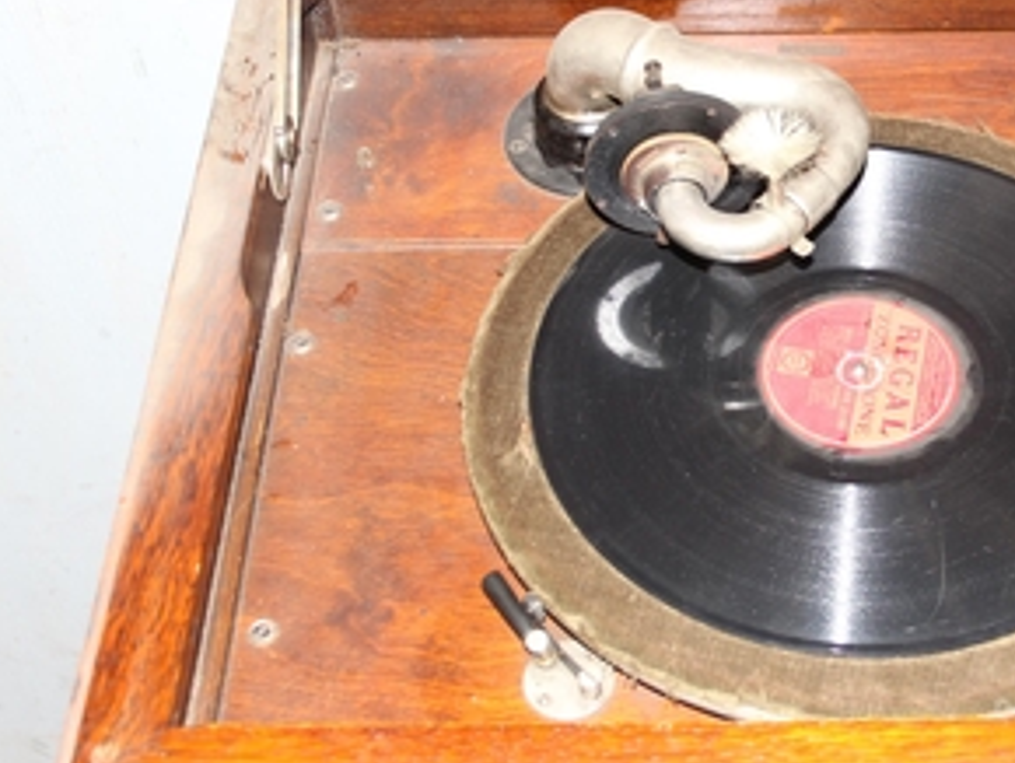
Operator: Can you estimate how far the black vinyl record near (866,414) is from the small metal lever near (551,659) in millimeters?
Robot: 158 mm
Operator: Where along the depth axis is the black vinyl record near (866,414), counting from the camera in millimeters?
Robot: 1058 mm
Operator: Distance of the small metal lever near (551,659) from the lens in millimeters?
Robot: 985 mm
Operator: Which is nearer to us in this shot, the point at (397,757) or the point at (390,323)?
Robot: the point at (397,757)
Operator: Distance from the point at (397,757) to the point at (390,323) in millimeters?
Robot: 222 mm
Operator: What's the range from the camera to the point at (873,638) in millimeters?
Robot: 984 mm
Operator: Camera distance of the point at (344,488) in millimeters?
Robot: 1048 mm
